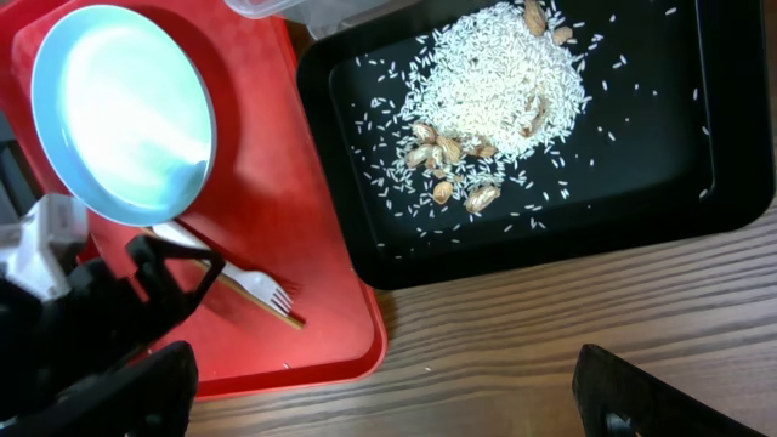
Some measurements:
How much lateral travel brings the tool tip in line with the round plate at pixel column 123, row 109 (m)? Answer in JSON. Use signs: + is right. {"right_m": -0.239}
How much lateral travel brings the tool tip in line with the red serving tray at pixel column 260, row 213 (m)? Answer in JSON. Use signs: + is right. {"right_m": -0.113}
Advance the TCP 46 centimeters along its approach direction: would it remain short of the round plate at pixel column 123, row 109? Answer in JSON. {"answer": false}
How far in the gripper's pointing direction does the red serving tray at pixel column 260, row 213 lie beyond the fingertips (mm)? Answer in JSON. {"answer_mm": 250}
